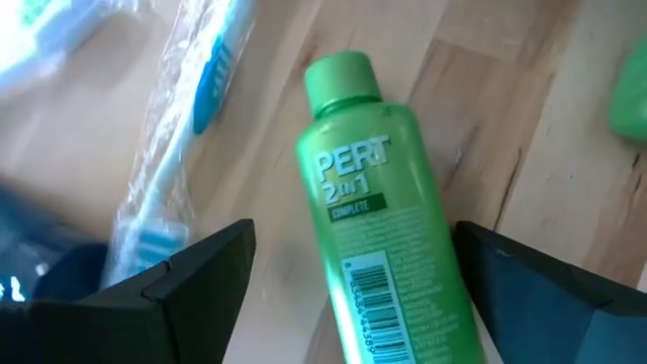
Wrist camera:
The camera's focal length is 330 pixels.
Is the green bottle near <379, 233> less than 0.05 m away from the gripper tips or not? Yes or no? Yes
